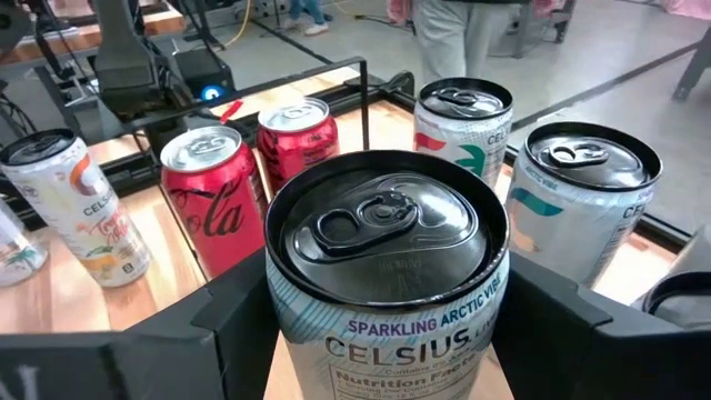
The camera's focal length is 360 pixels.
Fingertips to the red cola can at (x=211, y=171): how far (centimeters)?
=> I'd put it at 16.3 cm.
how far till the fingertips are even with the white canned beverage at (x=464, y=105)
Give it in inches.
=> 4.6 in.
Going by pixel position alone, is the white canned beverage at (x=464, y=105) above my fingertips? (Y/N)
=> Y.
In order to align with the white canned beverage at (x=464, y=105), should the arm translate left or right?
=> Right.
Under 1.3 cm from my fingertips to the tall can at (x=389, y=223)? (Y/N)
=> N
